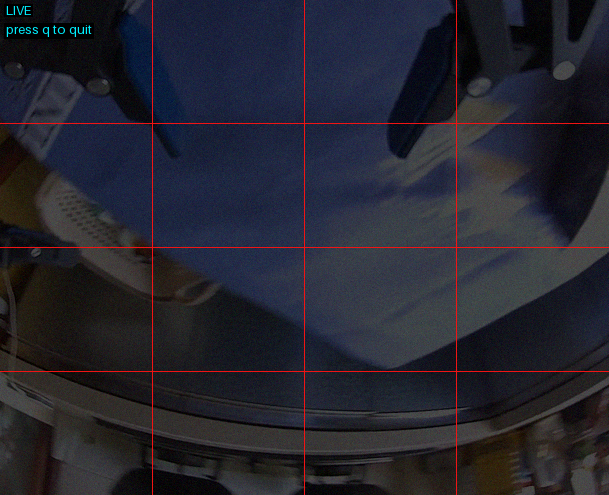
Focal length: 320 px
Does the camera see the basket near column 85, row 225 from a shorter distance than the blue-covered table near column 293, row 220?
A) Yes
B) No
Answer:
B)
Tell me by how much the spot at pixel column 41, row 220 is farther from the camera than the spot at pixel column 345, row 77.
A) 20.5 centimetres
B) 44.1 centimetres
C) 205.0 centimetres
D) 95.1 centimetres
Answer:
A)
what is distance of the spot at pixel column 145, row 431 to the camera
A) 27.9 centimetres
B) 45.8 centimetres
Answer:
B)
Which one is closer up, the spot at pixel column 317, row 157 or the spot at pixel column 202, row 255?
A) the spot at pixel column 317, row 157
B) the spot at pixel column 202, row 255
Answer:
A)
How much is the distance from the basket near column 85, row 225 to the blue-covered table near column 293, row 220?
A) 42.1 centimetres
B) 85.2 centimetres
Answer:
A)
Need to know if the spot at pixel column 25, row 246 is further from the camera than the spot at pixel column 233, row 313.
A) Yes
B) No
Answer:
B)
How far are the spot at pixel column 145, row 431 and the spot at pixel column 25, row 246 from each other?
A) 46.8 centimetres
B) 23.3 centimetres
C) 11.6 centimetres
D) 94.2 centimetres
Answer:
A)
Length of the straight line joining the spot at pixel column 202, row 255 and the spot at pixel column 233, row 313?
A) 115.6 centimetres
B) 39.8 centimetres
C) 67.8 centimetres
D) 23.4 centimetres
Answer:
B)
